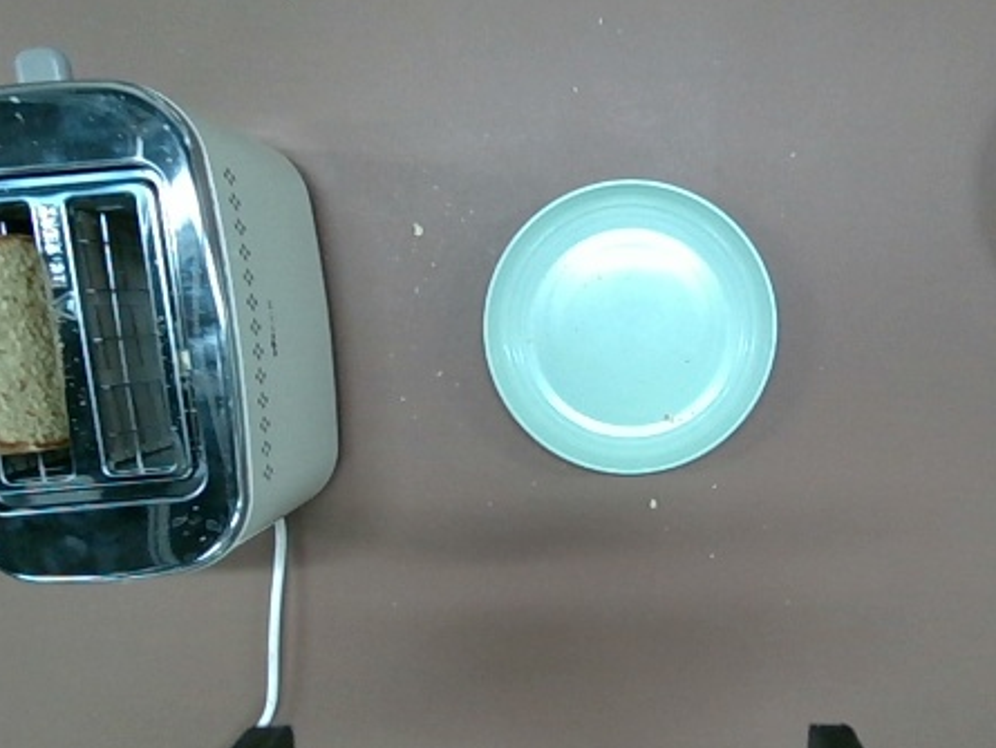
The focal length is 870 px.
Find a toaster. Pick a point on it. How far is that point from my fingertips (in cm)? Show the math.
Where the fingertips would meet: pixel (555, 743), depth: about 16.4 cm
Toaster: pixel (171, 225), depth: about 41.9 cm
Forward = object depth - fingertip depth = 41.9 - 16.4 = 25.5 cm
Right of the fingertips: about -20.3 cm
Down from the fingertips: about -15.5 cm
Total distance = sqrt(forward^2 + right^2 + down^2) = sqrt(25.5^2 + (-20.3)^2 + (-15.5)^2) = 36.1 cm
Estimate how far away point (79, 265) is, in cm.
42.7
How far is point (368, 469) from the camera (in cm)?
61.9
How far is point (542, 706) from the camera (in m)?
0.644
